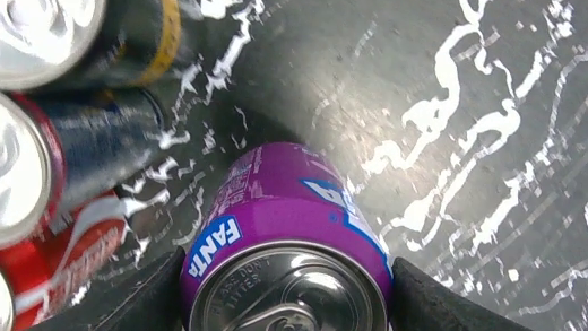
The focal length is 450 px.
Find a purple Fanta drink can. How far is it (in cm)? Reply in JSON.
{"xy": [286, 277], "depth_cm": 11.3}
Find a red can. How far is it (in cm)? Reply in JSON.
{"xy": [45, 268], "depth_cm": 17.2}
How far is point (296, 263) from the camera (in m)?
0.112
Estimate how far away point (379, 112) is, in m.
0.259
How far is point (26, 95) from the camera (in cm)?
12.6
